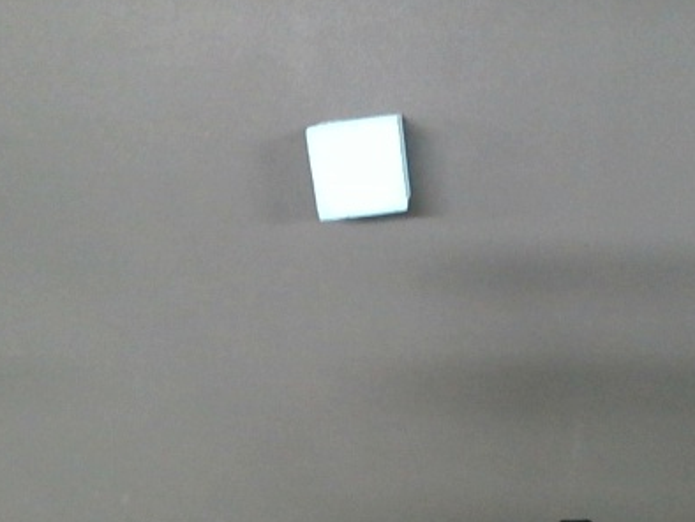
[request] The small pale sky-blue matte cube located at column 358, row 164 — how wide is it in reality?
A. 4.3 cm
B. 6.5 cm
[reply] B
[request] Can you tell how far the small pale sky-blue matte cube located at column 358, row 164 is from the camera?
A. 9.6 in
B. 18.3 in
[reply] B
